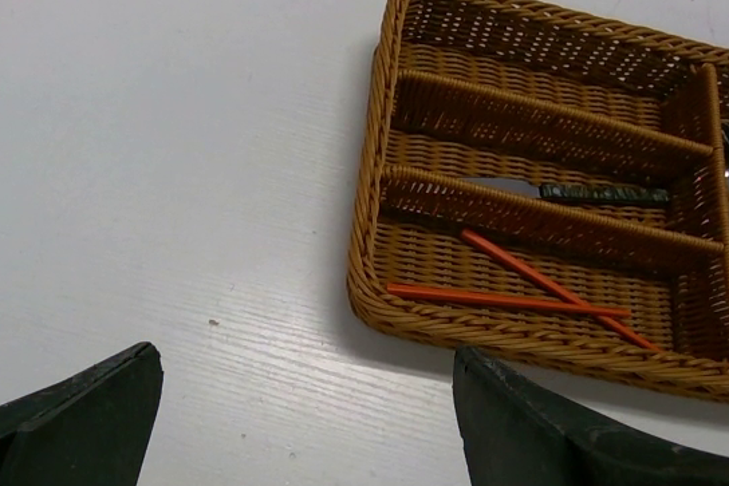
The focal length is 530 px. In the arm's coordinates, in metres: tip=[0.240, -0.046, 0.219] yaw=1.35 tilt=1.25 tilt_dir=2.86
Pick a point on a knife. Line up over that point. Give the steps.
Knife: at (603, 194)
Spot straight below the gripper: (263, 436)
Error right in the image ≈ 0.266 m
Error up in the image ≈ 0.193 m
Image right, in the arm's axes = (cos(yaw), sin(yaw)) = (cos(1.35), sin(1.35)) = (0.219, 0.976)
Image up, in the arm's axes = (-sin(yaw), cos(yaw)) = (-0.976, 0.219)
Move = error right · image right + error up · image up = 0.266 · (0.219, 0.976) + 0.193 · (-0.976, 0.219) = (-0.130, 0.302) m
New position = tip + move = (0.240, -0.046) + (-0.130, 0.302) = (0.110, 0.256) m
Length of the move = √((-0.130)² + 0.302²) = 0.329 m
Lined up before moving (within 0.02 m)? 0.329 ≥ 0.02, so no
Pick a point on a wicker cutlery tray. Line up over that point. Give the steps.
Wicker cutlery tray: at (513, 64)
Spot straight below the gripper: (263, 436)
Error right in the image ≈ 0.207 m
Error up in the image ≈ 0.324 m
Image right, in the arm's axes = (cos(yaw), sin(yaw)) = (cos(1.35), sin(1.35)) = (0.219, 0.976)
Image up, in the arm's axes = (-sin(yaw), cos(yaw)) = (-0.976, 0.219)
Move = error right · image right + error up · image up = 0.207 · (0.219, 0.976) + 0.324 · (-0.976, 0.219) = (-0.271, 0.273) m
New position = tip + move = (0.240, -0.046) + (-0.271, 0.273) = (-0.031, 0.227) m
Length of the move = √((-0.271)² + 0.273²) = 0.385 m
Lined up before moving (within 0.02 m)? 0.385 ≥ 0.02, so no
